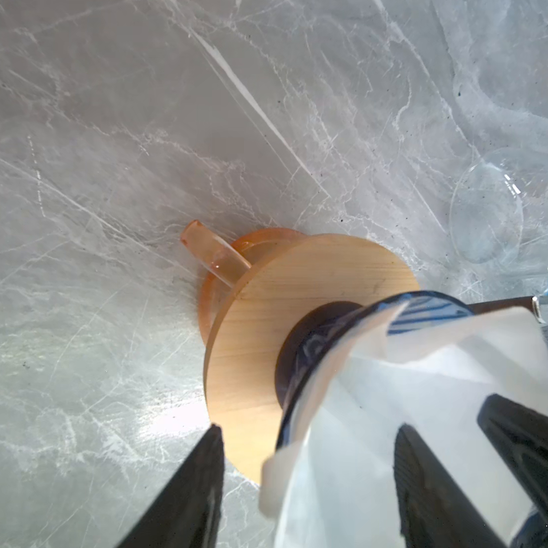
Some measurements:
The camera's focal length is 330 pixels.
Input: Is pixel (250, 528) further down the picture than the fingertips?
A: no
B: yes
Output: B
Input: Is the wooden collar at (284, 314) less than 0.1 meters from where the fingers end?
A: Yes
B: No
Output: A
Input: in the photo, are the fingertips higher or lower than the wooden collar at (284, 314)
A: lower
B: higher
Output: A
